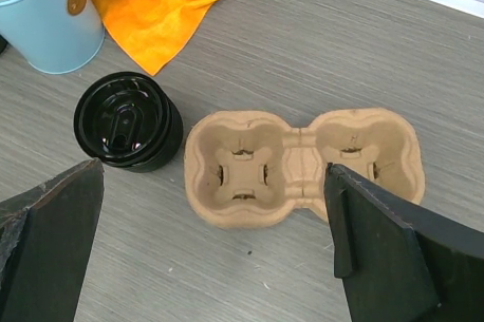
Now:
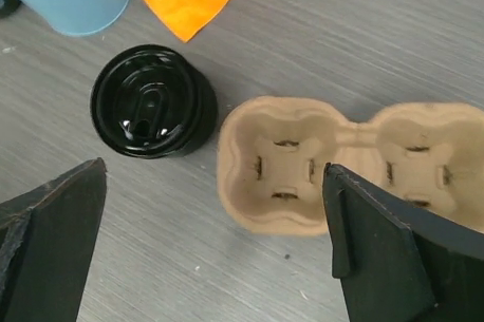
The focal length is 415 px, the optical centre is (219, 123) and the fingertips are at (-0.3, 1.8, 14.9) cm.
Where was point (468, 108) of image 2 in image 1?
[384, 111]
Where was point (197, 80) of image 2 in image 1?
[165, 100]
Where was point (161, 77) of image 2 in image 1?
[134, 99]
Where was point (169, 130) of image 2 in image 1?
[142, 143]
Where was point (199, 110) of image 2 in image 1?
[167, 124]
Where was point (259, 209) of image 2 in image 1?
[222, 206]
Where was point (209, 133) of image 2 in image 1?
[176, 149]
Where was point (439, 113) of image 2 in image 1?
[362, 116]
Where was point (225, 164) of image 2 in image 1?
[191, 169]
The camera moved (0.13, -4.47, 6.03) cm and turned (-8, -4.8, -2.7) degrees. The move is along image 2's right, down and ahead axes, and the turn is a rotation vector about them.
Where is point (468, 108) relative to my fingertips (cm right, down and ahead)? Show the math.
Match in image 1: (384, 111)
Lens distortion: small
With the camera's turn undone = (384, 111) rotated by (8, 4.8, 2.7) degrees = (430, 60)
Parallax in y = 60 - 108 = -48 px
Pixels from centre = 60 - 123 = -63 px
Depth = (focal length * move down - pixels from centre * move ahead) / parallax = (415 * (-4.47) - (-63) * 6.03) / (-48) = (-1855.05 - (-379.89)) / (-48) = -1475.16 / (-48) = 30.7 cm
Right of the camera: about 18.6 cm
Down from the camera: about -1.1 cm
Offset = (right, down, depth) - fingertips = (18.6, -1.1, 30.7) - (-0.3, 1.8, 14.9) = (18.9, -2.9, 15.8) cm
Between the fingers? no
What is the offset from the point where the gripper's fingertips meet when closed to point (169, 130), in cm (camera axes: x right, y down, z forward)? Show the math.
Match in image 1: (142, 143)
Lens distortion: small
With the camera's turn undone = (142, 143) rotated by (8, 4.8, 2.7) degrees = (178, 82)
Parallax in y = 82 - 130 = -48 px
Pixels from centre = 82 - 123 = -41 px
Depth = (focal length * move down - pixels from centre * move ahead) / parallax = (415 * (-4.47) - (-41) * 6.03) / (-48) = (-1855.05 - (-247.23)) / (-48) = -1607.82 / (-48) = 33.5 cm
Right of the camera = (x - centre x) * depth / focal length = (169 - 219) * 33.5 / 415 = -4.0 cm
Down from the camera = (y - centre y) * depth / focal length = (130 - 123) * 33.5 / 415 = 0.6 cm
Offset = (right, down, depth) - fingertips = (-4.0, 0.6, 33.5) - (-0.3, 1.8, 14.9) = (-3.7, -1.2, 18.6) cm
Between the fingers? no
